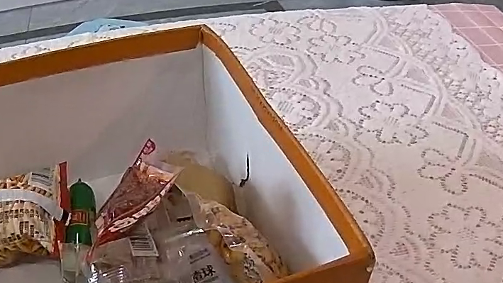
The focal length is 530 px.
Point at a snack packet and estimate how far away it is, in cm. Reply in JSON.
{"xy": [15, 219], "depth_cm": 30.0}
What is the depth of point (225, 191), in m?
0.318
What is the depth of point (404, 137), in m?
0.436
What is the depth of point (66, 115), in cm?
35.2
